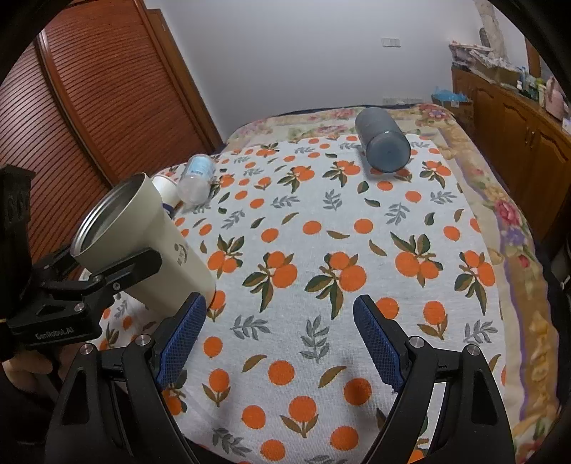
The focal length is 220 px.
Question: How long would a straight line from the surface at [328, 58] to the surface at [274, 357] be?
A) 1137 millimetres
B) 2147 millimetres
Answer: B) 2147 millimetres

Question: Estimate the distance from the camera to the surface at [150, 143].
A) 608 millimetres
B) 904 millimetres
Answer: B) 904 millimetres

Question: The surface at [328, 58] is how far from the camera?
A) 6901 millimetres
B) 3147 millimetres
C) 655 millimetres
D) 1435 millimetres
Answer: D) 1435 millimetres

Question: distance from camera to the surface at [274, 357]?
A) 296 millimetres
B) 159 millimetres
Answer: B) 159 millimetres

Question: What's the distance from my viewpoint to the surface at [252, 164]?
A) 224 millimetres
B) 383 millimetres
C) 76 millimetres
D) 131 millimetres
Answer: B) 383 millimetres

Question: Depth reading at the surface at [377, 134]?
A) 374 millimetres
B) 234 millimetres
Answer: B) 234 millimetres

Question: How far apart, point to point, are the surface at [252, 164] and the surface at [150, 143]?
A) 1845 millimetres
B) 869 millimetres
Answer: B) 869 millimetres

